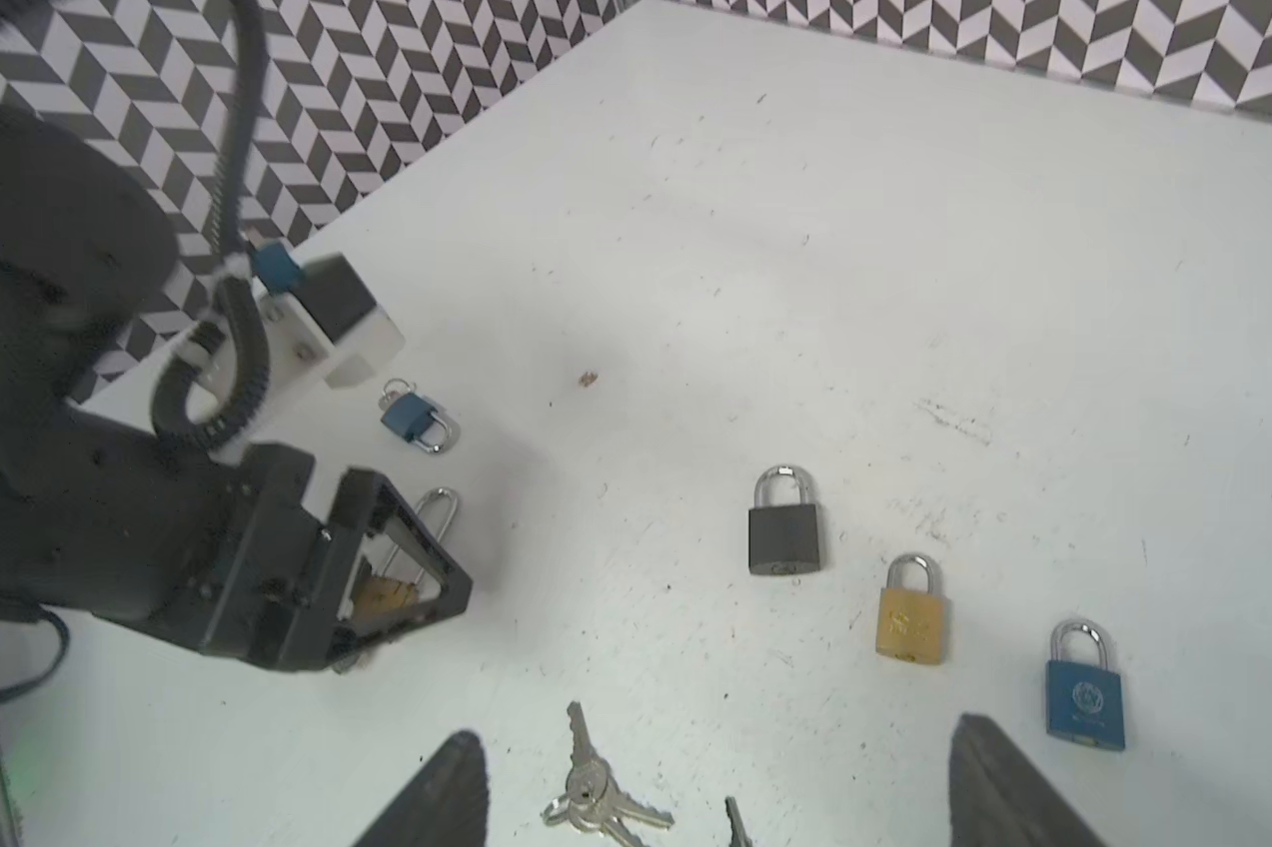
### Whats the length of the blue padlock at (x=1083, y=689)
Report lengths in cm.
Approx. 4.6 cm

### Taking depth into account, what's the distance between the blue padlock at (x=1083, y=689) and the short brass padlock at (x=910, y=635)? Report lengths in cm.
Approx. 6.1 cm

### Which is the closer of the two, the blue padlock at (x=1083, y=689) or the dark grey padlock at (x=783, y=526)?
The blue padlock

